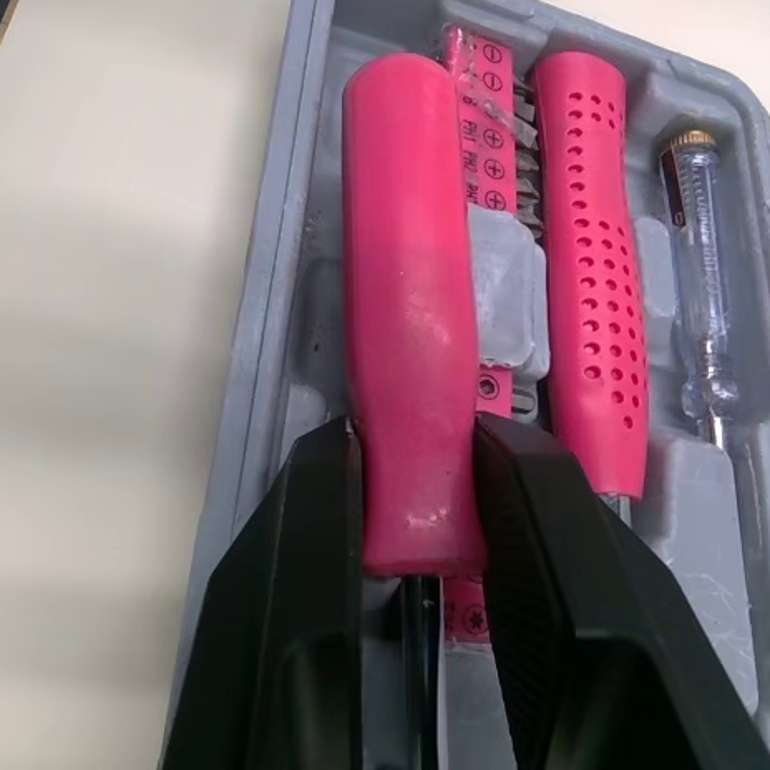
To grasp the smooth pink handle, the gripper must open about 1.9 cm.
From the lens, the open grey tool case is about 10.6 cm away.
